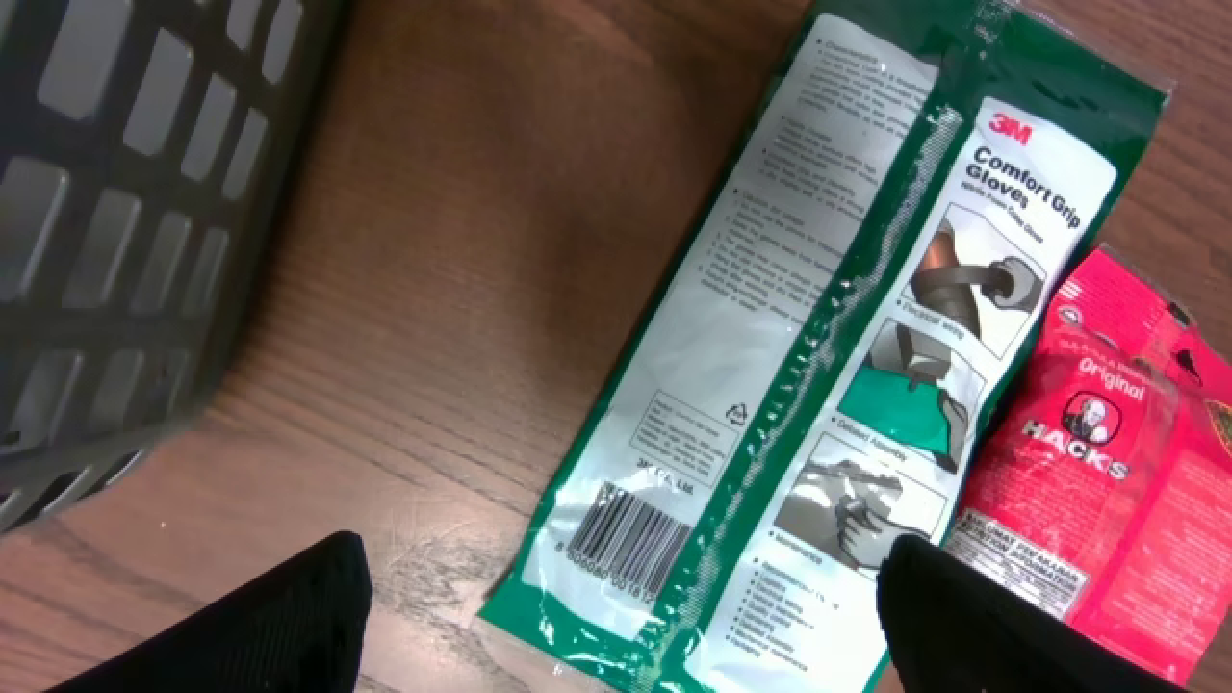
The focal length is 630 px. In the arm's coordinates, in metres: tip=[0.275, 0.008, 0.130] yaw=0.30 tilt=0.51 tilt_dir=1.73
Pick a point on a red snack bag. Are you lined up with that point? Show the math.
Red snack bag: at (1092, 528)
Where the gripper would land: (585, 459)
Offset right in the picture ≈ 0.173 m
Offset up in the picture ≈ -0.020 m
Picture right, in the arm's axes = (cos(yaw), sin(yaw)) = (cos(0.30), sin(0.30)) = (0.955, 0.296)
Picture up, in the arm's axes = (-sin(yaw), cos(yaw)) = (-0.296, 0.955)
Move = offset right * picture right + offset up * picture up = 0.173 * (0.955, 0.296) + (-0.020) * (-0.296, 0.955) = (0.171, 0.032) m
Target = tip + move = (0.275, 0.008) + (0.171, 0.032) = (0.446, 0.040) m
Distance to move = sqrt(0.171^2 + 0.032^2) = 0.174 m
Lined up (within 0.02 m)? 0.174 >= 0.02, so no
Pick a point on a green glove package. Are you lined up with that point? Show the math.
Green glove package: at (944, 147)
Where the gripper would land: (585, 459)
Offset right in the picture ≈ 0.129 m
Offset up in the picture ≈ 0.116 m
Picture right, in the arm's axes = (cos(yaw), sin(yaw)) = (cos(0.30), sin(0.30)) = (0.955, 0.296)
Picture up, in the arm's axes = (-sin(yaw), cos(yaw)) = (-0.296, 0.955)
Move = offset right * picture right + offset up * picture up = 0.129 * (0.955, 0.296) + 0.116 * (-0.296, 0.955) = (0.089, 0.149) m
Target = tip + move = (0.275, 0.008) + (0.089, 0.149) = (0.364, 0.157) m
Distance to move = sqrt(0.089^2 + 0.149^2) = 0.174 m
Lined up (within 0.02 m)? 0.174 >= 0.02, so no
